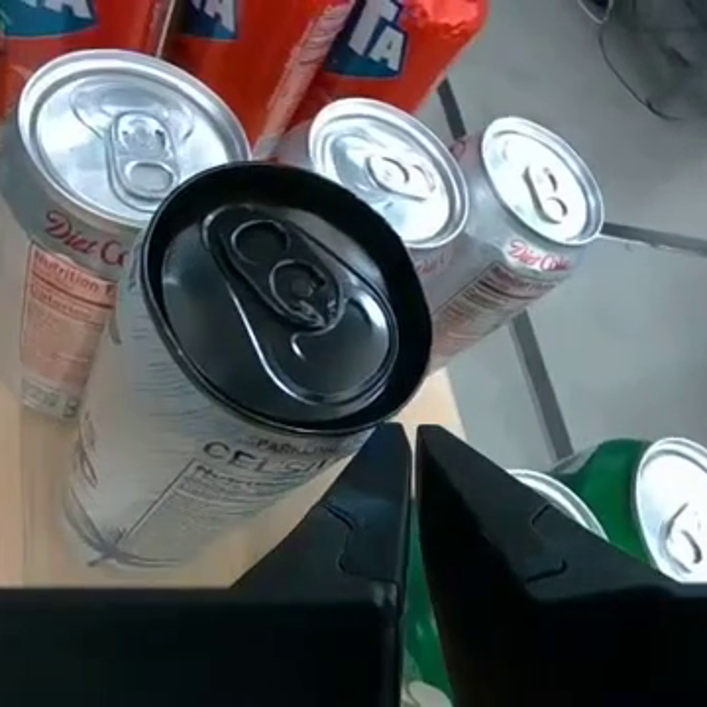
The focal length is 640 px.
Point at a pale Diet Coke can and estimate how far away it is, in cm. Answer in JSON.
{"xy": [364, 146], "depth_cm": 18.8}
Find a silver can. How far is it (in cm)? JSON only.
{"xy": [120, 126], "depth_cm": 15.0}
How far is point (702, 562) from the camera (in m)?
0.178
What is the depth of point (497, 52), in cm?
237.9
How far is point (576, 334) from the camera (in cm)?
189.9
